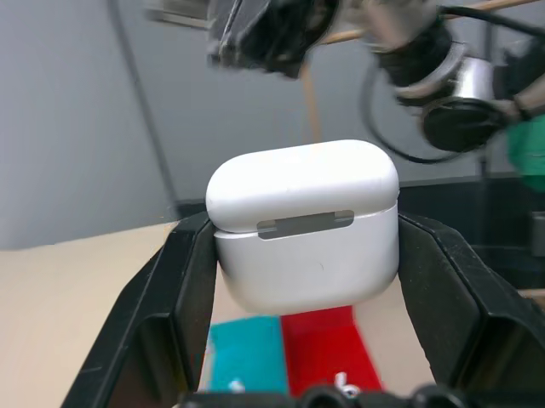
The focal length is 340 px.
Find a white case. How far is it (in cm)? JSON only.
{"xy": [303, 224], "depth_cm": 8.4}
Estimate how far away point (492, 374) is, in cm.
6.3
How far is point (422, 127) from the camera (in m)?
0.322
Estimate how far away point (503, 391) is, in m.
0.057
